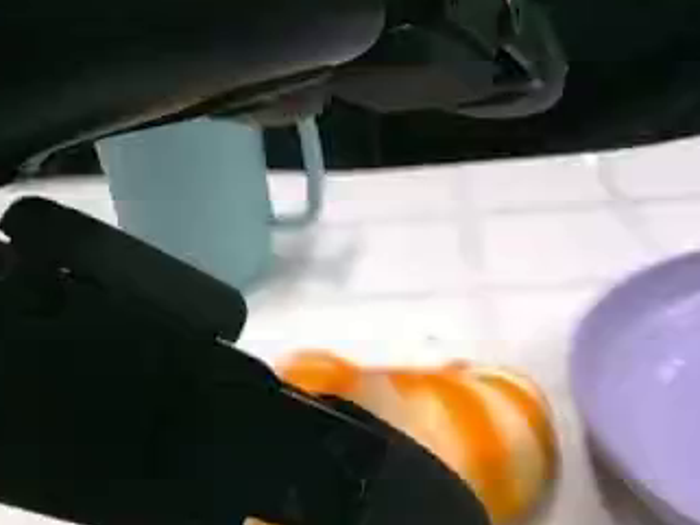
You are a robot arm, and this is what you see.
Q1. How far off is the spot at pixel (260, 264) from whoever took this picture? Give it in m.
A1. 0.408 metres.

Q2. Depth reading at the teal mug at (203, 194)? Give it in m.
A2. 0.371 metres.

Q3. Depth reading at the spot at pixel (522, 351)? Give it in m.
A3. 0.336 metres.

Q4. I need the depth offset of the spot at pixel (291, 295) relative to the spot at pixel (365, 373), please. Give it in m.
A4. 0.149 metres.

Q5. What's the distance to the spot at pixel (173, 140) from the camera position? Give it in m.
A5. 0.358 metres.

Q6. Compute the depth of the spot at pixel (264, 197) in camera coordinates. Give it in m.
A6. 0.402 metres.

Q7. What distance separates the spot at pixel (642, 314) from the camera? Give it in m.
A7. 0.319 metres.

